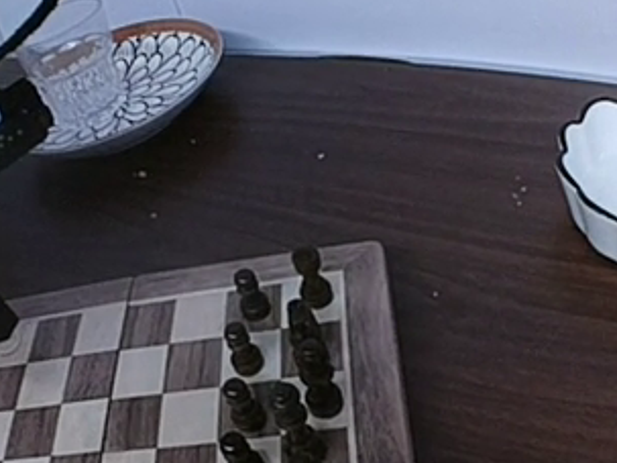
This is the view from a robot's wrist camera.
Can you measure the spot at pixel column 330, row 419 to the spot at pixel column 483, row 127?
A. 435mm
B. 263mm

B

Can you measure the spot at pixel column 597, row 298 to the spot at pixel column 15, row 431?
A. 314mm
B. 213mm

A

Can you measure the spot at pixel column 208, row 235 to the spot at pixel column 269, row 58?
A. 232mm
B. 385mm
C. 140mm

A

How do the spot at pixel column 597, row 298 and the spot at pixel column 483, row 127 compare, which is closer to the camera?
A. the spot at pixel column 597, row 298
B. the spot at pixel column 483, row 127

A

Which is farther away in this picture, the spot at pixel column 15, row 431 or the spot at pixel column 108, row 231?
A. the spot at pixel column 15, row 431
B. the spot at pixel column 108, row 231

B

